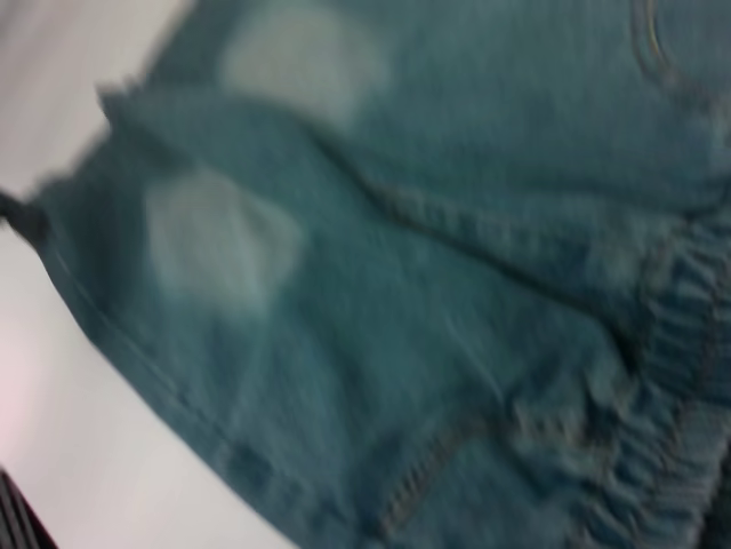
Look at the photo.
> From where the camera is, is the waistband at (651, 379) the more distant one compared to pixel (30, 349)?
no
> From where the camera is, is pixel (230, 267) the more distant one compared to pixel (594, 181)?
yes
> From where the camera is, is pixel (552, 204) the more distant one compared to pixel (692, 500)?
yes
> From where the camera is, is pixel (1, 252) the more distant one compared to pixel (475, 309)?
yes
> Quick check: how far is the waistband at (651, 379) from pixel (30, 349) (inches)? No need to be exact. Don't use digits.
eighteen inches
> Next, the distance between pixel (1, 252) and pixel (594, 181). Report lengths in inches. No need to be exact. Don't use digits.
twenty inches
> How far is it from pixel (552, 204) over to pixel (230, 267) (inches)? No need to be exact. Don't use digits.
eight inches
